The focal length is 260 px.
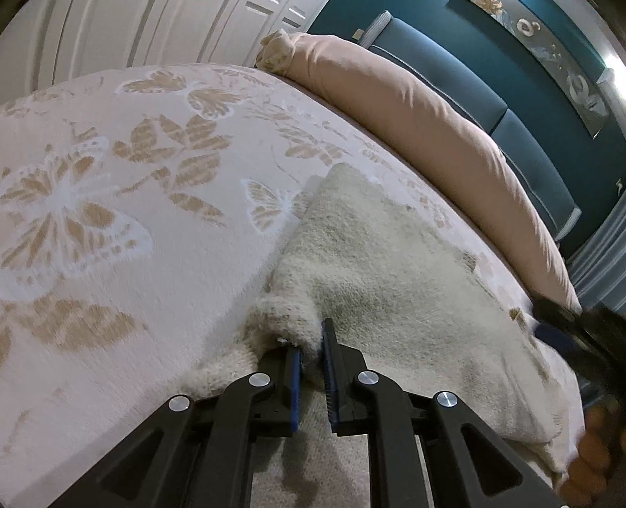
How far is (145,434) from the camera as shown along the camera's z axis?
4.5 centimetres

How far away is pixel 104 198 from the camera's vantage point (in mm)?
104

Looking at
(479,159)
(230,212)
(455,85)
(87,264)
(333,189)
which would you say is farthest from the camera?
(455,85)

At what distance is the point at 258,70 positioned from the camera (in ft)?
1.456

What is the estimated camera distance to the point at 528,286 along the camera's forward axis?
1.922ft

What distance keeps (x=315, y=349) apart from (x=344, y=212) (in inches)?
4.12

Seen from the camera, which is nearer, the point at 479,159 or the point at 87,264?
the point at 87,264

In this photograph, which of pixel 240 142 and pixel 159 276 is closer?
pixel 159 276

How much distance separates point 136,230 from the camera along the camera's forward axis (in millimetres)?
107

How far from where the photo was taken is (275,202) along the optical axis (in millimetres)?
179

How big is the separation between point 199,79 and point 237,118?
0.118m

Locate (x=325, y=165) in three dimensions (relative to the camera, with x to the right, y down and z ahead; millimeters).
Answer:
(14, -95, 269)

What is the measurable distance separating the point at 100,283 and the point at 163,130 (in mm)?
141

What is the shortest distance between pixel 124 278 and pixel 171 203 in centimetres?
5.5

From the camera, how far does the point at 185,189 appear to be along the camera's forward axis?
141mm

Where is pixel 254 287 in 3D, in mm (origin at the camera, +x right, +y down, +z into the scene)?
(-30, 17, 127)

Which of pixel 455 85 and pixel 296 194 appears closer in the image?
pixel 296 194

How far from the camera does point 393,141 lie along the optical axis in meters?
0.551

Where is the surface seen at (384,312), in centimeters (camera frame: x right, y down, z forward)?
(4.2, 3.5, 14.6)

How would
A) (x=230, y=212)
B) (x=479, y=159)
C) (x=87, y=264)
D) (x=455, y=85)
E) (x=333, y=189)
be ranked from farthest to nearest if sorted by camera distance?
(x=455, y=85), (x=479, y=159), (x=333, y=189), (x=230, y=212), (x=87, y=264)

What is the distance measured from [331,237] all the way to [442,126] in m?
0.536

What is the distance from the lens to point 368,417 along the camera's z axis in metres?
0.064

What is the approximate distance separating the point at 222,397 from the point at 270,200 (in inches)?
5.47
